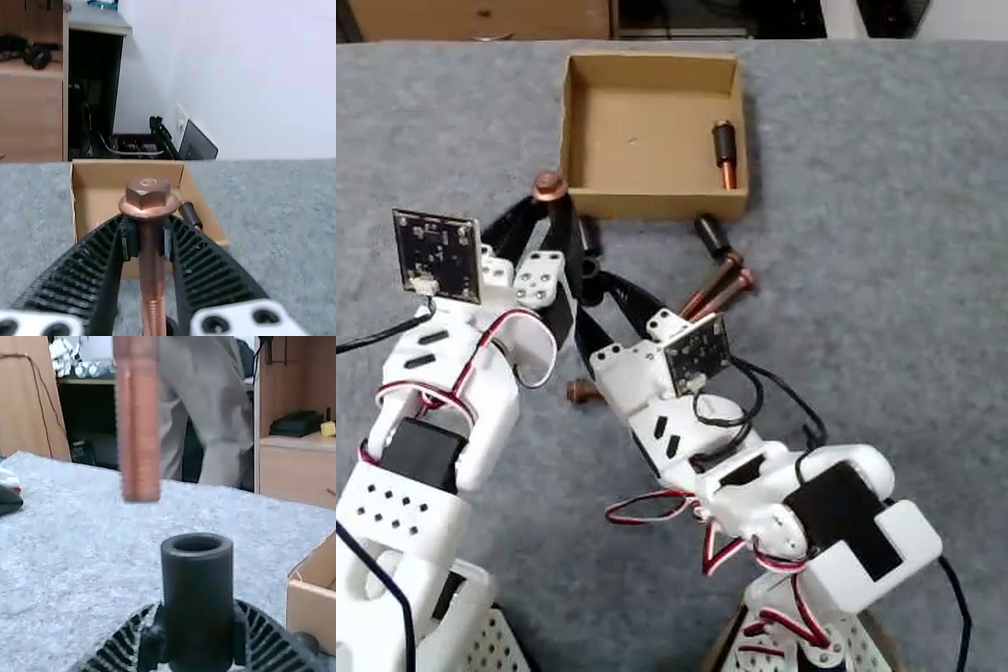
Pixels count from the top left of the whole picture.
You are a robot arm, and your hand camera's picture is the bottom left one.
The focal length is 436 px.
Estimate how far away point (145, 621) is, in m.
0.119
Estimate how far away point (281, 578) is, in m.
0.315
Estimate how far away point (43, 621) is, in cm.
29.1
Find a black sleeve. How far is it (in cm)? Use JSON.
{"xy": [196, 594], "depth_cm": 11.3}
